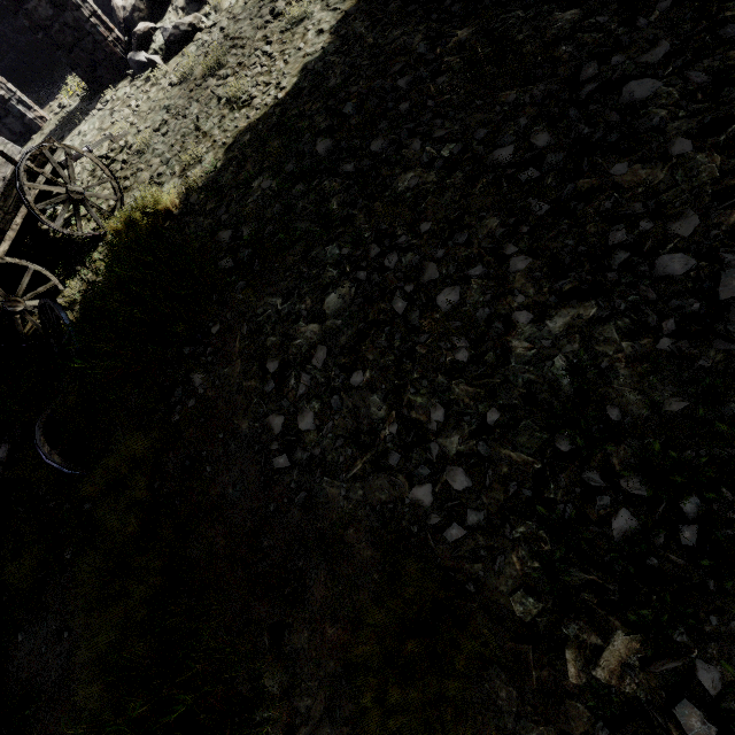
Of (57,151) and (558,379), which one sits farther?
(57,151)

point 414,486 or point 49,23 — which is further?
point 49,23

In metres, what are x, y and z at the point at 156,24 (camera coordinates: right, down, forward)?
(-4.37, -7.11, 7.62)

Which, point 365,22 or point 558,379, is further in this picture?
point 365,22

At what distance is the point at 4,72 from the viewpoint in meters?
10.2

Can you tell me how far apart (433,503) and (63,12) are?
11.1 m

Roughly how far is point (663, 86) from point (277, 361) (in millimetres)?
3765

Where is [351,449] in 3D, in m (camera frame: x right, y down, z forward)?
(-0.12, 0.61, 2.73)

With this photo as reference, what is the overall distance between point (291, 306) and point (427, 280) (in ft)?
4.41

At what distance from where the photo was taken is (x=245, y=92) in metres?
5.57

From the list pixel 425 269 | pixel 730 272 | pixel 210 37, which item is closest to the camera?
pixel 730 272

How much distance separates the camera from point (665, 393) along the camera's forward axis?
6.78ft

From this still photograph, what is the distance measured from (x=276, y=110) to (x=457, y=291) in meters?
4.13

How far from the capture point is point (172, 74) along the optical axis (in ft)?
23.0

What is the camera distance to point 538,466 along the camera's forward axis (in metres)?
2.19

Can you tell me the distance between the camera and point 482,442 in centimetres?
234

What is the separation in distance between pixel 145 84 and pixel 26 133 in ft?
13.4

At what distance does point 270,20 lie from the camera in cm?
622

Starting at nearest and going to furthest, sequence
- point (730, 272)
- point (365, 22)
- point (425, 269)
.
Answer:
point (730, 272), point (425, 269), point (365, 22)

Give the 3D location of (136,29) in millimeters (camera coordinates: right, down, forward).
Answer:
(-4610, -6737, 7320)

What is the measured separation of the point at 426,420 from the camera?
2576mm

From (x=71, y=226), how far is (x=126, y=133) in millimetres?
1924

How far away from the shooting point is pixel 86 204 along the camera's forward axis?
210 inches
